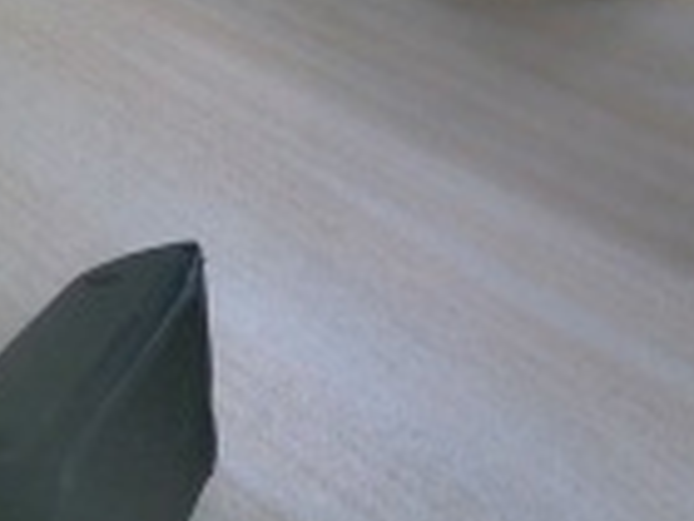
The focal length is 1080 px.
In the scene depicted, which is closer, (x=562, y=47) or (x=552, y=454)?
(x=552, y=454)

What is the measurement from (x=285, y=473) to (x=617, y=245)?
0.050 m

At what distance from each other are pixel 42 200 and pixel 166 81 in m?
0.025

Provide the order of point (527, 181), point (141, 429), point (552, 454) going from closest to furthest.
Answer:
1. point (141, 429)
2. point (552, 454)
3. point (527, 181)

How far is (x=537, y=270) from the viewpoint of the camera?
13.4 centimetres

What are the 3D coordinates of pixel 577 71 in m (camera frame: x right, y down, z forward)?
(0.033, -0.027, 0.150)

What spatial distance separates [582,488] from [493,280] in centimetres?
2.9

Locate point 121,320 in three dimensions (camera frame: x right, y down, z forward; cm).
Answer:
(-1.7, 0.4, 8.4)

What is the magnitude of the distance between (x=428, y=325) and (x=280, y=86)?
0.149 ft

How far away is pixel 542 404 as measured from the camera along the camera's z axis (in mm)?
125

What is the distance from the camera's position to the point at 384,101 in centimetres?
15.3

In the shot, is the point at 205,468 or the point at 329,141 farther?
the point at 329,141

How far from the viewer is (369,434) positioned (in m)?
0.127

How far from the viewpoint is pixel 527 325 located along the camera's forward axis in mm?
131

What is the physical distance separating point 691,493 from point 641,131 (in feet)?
0.167

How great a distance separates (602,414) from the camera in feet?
0.403

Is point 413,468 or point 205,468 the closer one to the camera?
point 205,468

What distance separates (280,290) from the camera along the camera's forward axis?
0.139 meters

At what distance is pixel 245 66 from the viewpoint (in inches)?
6.32

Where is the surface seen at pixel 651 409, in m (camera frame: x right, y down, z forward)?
(0.035, 0.017, 0.122)

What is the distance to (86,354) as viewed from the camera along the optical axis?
0.258 feet

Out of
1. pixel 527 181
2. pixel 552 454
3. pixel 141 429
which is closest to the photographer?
pixel 141 429

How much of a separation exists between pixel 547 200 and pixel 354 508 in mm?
47
